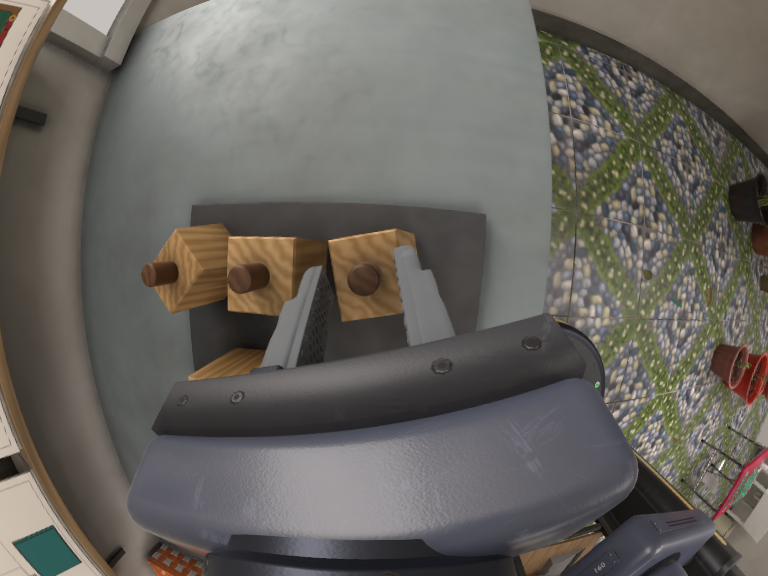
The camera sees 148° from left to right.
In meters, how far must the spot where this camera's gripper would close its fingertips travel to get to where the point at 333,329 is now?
0.111

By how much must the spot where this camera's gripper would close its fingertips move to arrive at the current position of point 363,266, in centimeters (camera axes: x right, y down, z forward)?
(0.2, -0.2, -1.5)

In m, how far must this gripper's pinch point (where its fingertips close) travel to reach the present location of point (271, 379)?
0.094

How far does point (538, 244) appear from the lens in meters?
0.245

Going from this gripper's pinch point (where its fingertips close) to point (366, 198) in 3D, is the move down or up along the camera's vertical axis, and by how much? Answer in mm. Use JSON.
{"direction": "up", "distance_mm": 70}

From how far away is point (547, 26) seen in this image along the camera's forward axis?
799 millimetres

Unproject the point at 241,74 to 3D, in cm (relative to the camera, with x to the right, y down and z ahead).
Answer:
(-15.5, -23.2, 23.9)

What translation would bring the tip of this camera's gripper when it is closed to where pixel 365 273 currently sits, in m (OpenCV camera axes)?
(0.003, 0.001, -0.015)

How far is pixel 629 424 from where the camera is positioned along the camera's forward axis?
3.370 feet

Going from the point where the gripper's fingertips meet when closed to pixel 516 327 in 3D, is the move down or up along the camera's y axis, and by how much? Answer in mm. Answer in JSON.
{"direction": "down", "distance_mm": 17}

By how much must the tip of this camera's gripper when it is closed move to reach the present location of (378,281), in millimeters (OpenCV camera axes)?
(9, 5, -14)

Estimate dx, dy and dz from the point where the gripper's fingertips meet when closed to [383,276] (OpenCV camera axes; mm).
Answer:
(11, 2, 9)

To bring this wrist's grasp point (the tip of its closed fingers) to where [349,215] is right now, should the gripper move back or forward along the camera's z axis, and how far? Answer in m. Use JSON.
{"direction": "forward", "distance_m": 0.085}

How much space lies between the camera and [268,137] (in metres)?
0.247

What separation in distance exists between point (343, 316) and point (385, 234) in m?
0.052

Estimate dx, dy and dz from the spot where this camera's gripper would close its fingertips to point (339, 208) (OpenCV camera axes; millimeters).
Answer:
(-26, -58, 85)

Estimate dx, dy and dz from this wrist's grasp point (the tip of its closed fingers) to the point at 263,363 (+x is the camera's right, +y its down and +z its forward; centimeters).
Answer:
(-3.0, 3.4, -6.1)

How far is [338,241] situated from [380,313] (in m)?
0.047

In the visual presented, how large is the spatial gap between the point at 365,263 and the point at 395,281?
0.028 m

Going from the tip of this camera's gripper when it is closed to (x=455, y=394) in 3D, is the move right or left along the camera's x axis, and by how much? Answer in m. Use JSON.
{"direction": "right", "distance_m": 0.025}
